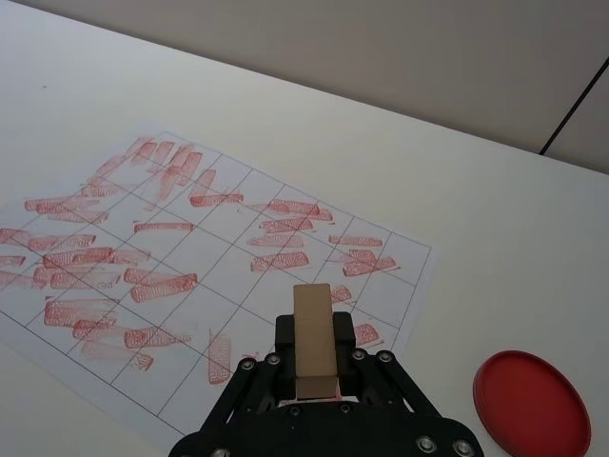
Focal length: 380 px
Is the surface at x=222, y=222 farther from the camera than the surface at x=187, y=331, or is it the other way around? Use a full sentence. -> Of the surface at x=222, y=222 and the surface at x=187, y=331, the more remote from the camera is the surface at x=222, y=222.
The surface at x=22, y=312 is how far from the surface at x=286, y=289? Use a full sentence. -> The Euclidean distance from the surface at x=286, y=289 to the surface at x=22, y=312 measures 6.4 in.
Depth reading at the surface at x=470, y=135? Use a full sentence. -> The surface at x=470, y=135 has a depth from the camera of 15.9 in.
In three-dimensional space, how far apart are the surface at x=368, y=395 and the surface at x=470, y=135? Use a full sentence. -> Measured in 3D, the distance from the surface at x=368, y=395 to the surface at x=470, y=135 is 13.7 in.
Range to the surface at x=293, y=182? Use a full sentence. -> The surface at x=293, y=182 is at a depth of 12.9 in.
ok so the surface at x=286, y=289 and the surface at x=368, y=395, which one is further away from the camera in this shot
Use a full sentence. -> Between the surface at x=286, y=289 and the surface at x=368, y=395, the one lying at greater depth is the surface at x=286, y=289.
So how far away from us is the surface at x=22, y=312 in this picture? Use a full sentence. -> The estimated depth of the surface at x=22, y=312 from the camera is 8.9 in.
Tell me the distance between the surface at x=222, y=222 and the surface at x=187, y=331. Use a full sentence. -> Between the surface at x=222, y=222 and the surface at x=187, y=331, the distance is 3.6 in.
